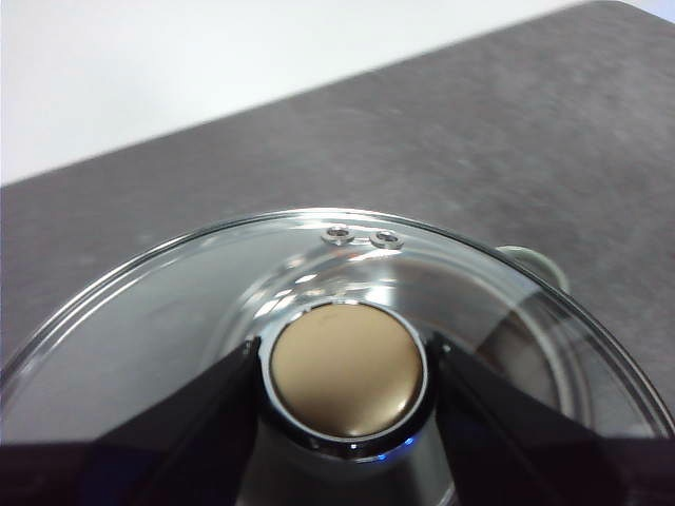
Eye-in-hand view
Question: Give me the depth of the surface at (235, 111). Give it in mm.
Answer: It's 740 mm away.

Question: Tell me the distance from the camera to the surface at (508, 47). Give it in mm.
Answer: Somewhere near 875 mm.

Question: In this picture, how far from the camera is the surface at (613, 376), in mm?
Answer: 166 mm.

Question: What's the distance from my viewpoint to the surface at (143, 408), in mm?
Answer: That's 163 mm.

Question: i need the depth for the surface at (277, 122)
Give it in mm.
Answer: Close to 742 mm.

